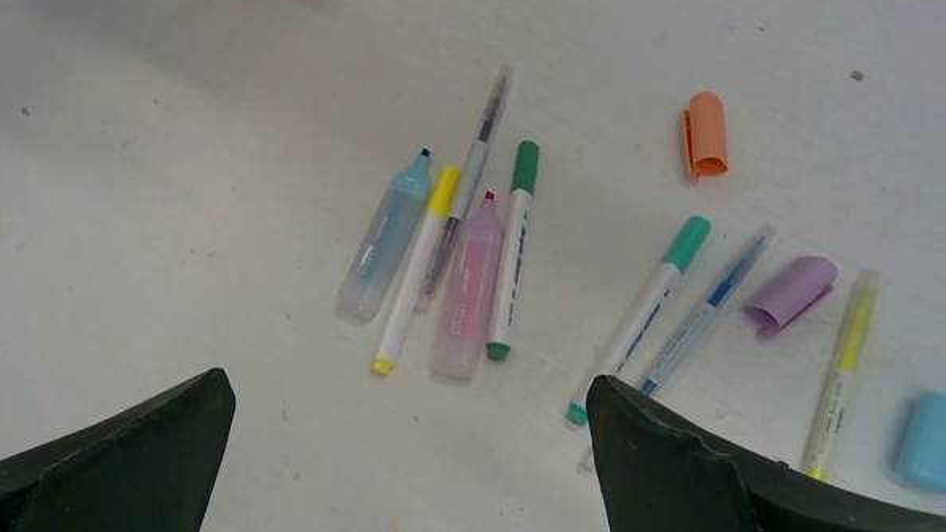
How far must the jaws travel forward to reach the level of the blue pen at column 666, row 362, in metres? About 0.097 m.
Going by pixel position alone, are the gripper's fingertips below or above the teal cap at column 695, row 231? Below.
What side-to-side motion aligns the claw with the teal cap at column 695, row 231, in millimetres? 139 mm to the right.
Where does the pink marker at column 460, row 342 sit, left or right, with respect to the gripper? Right.
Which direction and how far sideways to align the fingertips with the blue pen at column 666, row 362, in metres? 0.120 m to the right.
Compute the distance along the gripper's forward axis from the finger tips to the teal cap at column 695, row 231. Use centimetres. About 15.7 cm.
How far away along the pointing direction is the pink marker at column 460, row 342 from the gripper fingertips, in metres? About 0.116 m.
